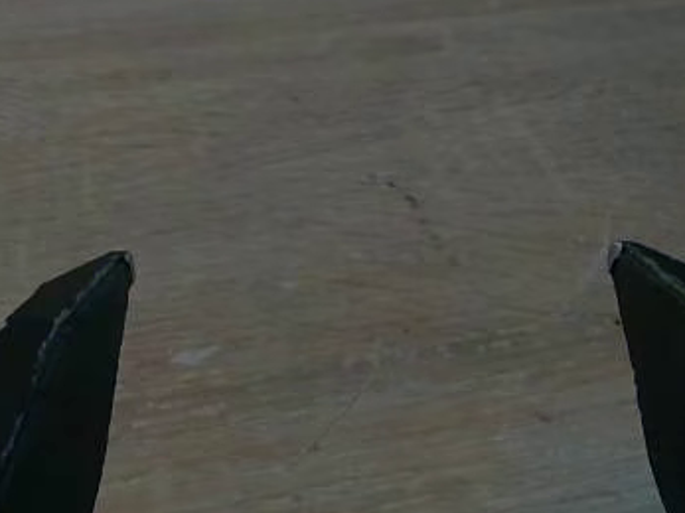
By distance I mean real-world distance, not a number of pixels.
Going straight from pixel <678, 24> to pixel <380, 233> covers 190 millimetres.
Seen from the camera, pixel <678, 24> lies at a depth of 335 millimetres.
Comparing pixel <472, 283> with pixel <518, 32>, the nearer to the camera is pixel <472, 283>.
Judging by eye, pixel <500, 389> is 193 millimetres from the camera.
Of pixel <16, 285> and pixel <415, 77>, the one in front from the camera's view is pixel <16, 285>.
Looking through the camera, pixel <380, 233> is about 232 millimetres away.
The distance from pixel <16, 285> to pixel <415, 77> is 161 millimetres.
